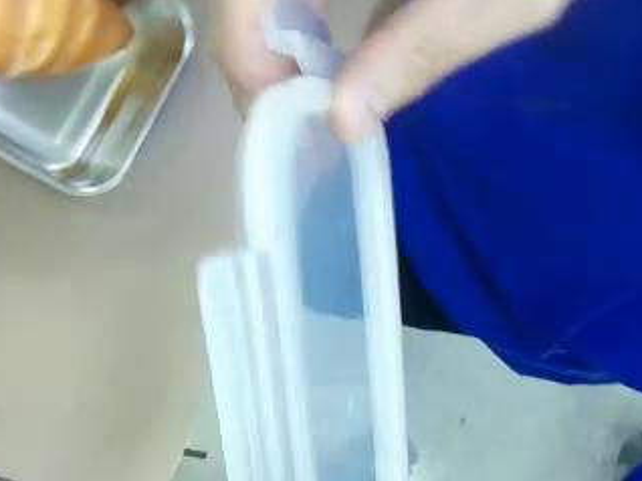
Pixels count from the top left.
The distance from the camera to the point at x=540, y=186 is 17.0 inches.
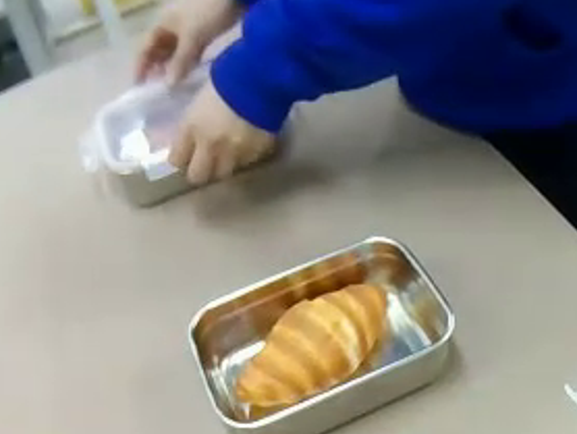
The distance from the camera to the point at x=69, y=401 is 24.3 inches.
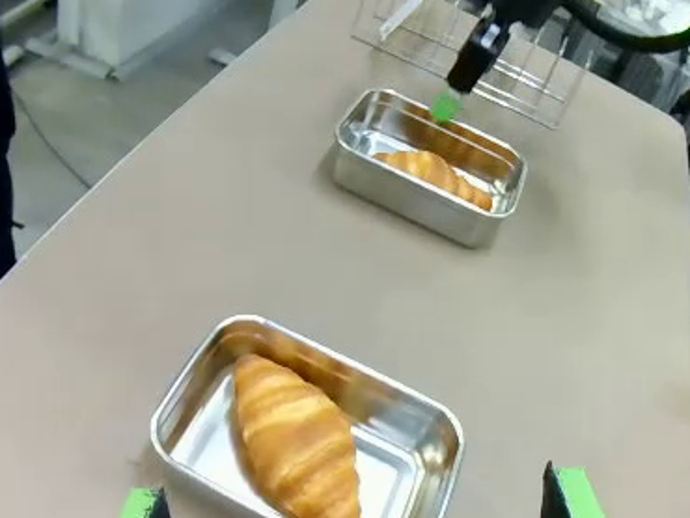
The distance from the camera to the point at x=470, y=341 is 22.5 inches.
